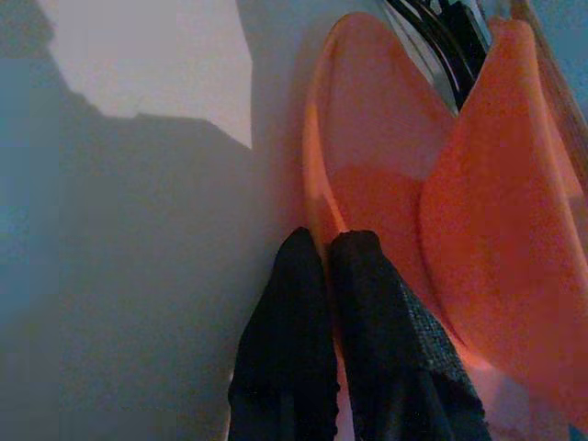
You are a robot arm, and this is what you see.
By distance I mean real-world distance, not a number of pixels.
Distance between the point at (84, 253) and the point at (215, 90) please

Around 5.8 centimetres, point to point.

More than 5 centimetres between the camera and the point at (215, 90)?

Yes.

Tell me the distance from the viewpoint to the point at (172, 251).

I'd estimate 7.9 centimetres.

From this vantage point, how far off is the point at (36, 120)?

The camera is 7.0 centimetres from the point at (36, 120).

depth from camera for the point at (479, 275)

11.5 centimetres, roughly.

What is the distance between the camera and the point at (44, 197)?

Estimated at 6.7 centimetres.

